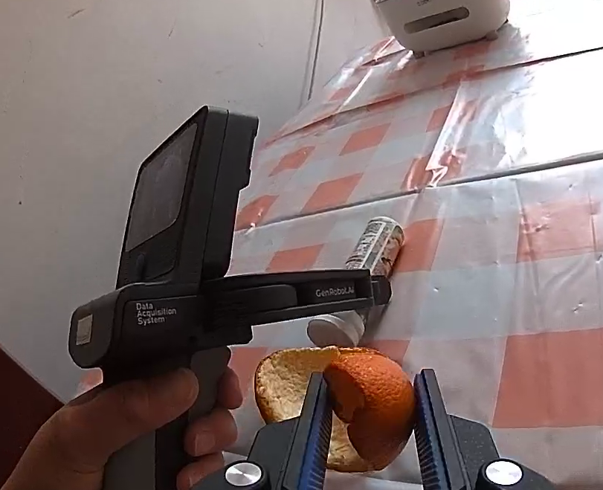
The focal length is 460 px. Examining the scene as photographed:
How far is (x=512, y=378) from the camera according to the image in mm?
198

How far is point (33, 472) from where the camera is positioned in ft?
0.488

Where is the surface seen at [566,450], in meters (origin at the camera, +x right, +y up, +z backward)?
(0.109, -0.086, -0.154)

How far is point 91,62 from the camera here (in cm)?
69.6

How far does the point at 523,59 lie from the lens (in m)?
0.489

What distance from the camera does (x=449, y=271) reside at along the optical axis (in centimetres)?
28.2

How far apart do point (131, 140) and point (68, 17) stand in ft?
0.867

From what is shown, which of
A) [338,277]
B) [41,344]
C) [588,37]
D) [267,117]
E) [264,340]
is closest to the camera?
[338,277]

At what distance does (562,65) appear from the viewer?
42.5cm

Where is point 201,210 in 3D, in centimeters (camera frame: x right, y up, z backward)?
(-4.0, 1.4, -18.1)

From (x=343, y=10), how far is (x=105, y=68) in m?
0.857

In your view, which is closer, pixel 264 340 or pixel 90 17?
pixel 264 340

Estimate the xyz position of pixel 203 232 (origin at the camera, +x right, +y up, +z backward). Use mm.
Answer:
(-39, 5, -180)

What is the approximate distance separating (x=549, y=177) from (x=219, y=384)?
264 millimetres

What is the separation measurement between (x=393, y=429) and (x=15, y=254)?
659 mm

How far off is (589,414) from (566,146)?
0.236 m

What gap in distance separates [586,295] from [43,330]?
2.228ft

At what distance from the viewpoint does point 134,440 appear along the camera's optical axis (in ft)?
0.544

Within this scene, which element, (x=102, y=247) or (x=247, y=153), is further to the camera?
(x=102, y=247)

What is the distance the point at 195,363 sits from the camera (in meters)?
0.185

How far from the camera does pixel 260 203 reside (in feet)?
1.788

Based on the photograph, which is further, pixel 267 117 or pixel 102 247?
pixel 267 117

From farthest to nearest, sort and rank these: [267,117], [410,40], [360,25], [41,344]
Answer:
1. [360,25]
2. [267,117]
3. [410,40]
4. [41,344]
